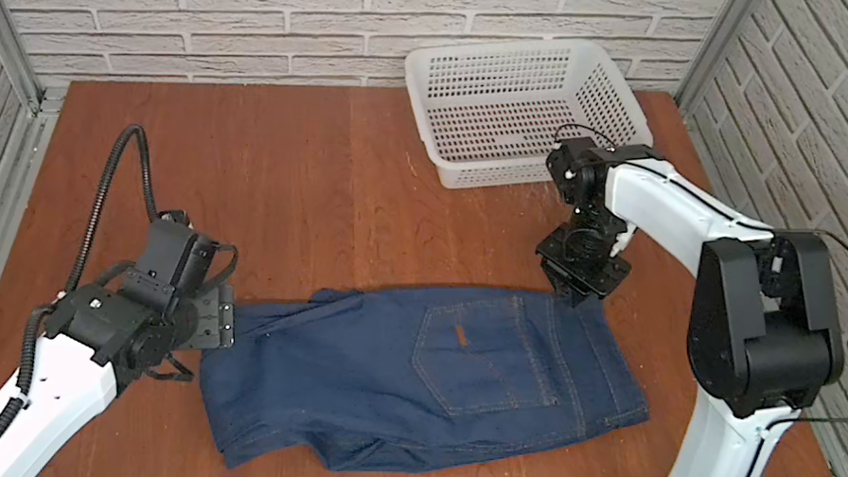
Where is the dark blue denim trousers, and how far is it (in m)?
(345, 381), 0.877 m
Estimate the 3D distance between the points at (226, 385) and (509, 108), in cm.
70.6
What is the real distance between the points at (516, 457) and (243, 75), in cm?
77.0
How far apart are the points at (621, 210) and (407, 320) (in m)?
0.322
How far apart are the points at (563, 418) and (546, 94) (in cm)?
60.3
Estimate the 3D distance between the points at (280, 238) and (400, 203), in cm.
20.3
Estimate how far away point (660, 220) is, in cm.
64.4
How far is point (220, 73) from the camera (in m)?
1.250
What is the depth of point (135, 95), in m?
1.249
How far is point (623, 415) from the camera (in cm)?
85.3
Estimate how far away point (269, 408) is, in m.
0.802
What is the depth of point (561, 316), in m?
0.935
